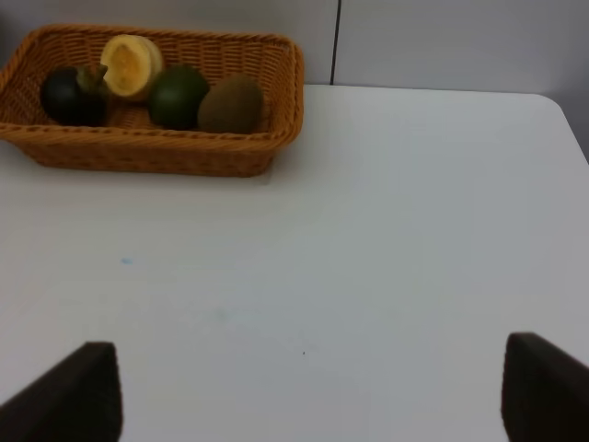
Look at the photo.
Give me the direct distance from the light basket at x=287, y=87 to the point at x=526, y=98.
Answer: 29.1 cm
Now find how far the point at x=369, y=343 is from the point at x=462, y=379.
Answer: 7.1 cm
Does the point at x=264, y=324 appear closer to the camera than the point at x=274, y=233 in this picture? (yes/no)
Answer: yes
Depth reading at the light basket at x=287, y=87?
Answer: 56.7 cm
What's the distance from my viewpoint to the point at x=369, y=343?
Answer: 42.8 cm
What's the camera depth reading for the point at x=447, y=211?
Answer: 52.6 cm
